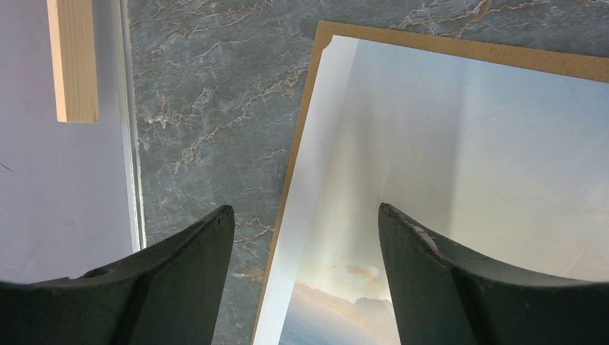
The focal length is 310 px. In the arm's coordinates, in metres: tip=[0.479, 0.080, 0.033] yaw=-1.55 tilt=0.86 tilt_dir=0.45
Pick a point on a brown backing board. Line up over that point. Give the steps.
Brown backing board: at (580, 66)
Spot straight below the gripper: (322, 203)
Gap right in the image ≈ 0.106 m
Gap up in the image ≈ 0.062 m
Image right, in the arm's axes = (cos(yaw), sin(yaw)) = (cos(-1.55), sin(-1.55)) = (0.021, -1.000)
Image up, in the arm's axes = (-sin(yaw), cos(yaw)) = (1.000, 0.021)
Move = gap right × image right + gap up × image up = 0.106 × (0.021, -1.000) + 0.062 × (1.000, 0.021) = (0.064, -0.105) m
Target = tip + move = (0.479, 0.080) + (0.064, -0.105) = (0.543, -0.025) m
Distance to move = √(0.064² + (-0.105)²) = 0.123 m
Lined up already (within 0.02 m)? 0.123 ≥ 0.02, so no
